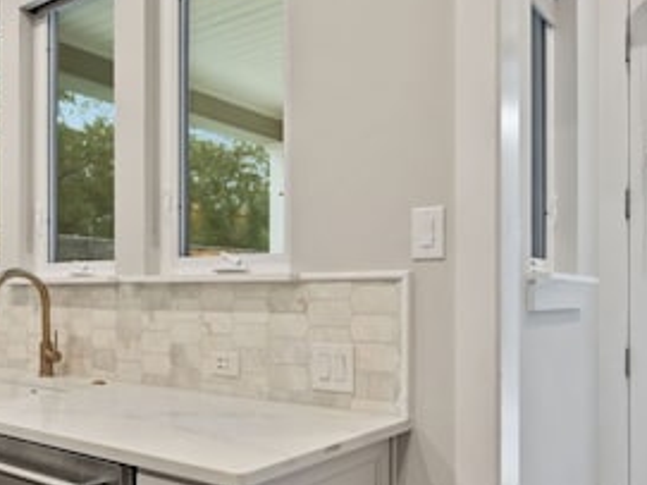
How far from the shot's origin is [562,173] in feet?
8.70

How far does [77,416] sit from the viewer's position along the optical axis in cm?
158

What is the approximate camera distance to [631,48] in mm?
2966

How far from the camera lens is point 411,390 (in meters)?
1.69

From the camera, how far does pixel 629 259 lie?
9.63 feet

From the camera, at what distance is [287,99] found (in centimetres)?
194

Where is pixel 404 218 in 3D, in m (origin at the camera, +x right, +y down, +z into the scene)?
(0.18, -0.05, 1.72)

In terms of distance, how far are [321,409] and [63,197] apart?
4.96 feet

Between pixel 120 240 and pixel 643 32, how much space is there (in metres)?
2.18

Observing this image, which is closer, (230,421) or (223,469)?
(223,469)

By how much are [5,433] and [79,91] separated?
5.19ft

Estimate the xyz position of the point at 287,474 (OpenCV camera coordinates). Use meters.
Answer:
(-0.07, 0.43, 1.28)

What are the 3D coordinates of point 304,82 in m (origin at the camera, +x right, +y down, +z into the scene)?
(-0.06, -0.43, 1.90)

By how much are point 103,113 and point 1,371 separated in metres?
1.09

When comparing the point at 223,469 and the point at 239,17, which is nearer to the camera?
the point at 223,469

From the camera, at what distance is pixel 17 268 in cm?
241

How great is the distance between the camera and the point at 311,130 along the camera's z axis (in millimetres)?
1883

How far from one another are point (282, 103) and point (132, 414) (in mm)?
994

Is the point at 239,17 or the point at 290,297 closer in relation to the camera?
the point at 290,297

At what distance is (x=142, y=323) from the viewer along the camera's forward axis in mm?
2209

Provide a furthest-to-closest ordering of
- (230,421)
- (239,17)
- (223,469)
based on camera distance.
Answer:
(239,17) → (230,421) → (223,469)

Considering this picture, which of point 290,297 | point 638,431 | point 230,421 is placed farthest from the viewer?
point 638,431

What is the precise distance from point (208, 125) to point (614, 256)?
1.70m
